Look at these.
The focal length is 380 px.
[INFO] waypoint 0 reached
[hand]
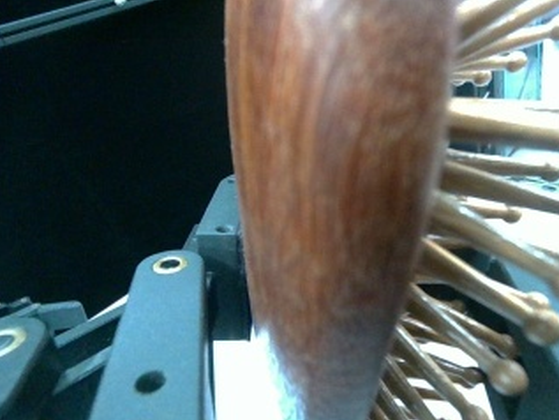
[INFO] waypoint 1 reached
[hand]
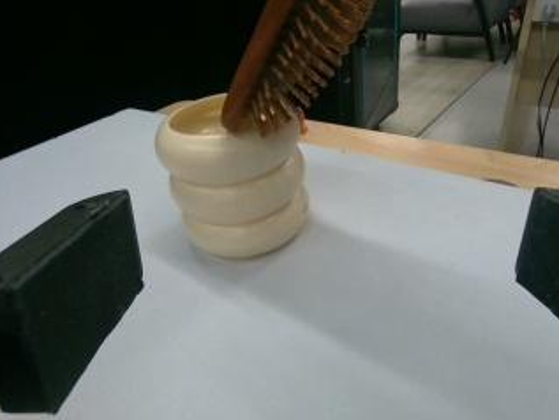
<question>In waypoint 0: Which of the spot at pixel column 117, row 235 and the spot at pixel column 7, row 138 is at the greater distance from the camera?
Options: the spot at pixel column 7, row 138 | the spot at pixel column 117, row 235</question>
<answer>the spot at pixel column 117, row 235</answer>
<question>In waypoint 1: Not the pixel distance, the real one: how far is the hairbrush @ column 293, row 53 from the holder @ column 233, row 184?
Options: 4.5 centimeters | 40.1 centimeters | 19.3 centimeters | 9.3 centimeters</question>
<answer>9.3 centimeters</answer>
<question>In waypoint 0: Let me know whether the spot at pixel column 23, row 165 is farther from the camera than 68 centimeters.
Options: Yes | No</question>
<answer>Yes</answer>
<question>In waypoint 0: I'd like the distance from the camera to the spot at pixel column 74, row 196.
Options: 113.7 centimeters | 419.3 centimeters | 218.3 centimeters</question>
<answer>113.7 centimeters</answer>
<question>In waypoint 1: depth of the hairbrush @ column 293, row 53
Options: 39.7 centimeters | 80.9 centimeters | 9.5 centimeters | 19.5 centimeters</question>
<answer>19.5 centimeters</answer>
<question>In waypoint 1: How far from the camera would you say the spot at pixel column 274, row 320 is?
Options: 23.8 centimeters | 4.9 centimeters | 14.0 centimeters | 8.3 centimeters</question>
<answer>23.8 centimeters</answer>
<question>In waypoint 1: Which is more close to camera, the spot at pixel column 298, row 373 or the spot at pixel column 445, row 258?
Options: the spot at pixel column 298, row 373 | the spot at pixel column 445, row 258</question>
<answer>the spot at pixel column 298, row 373</answer>
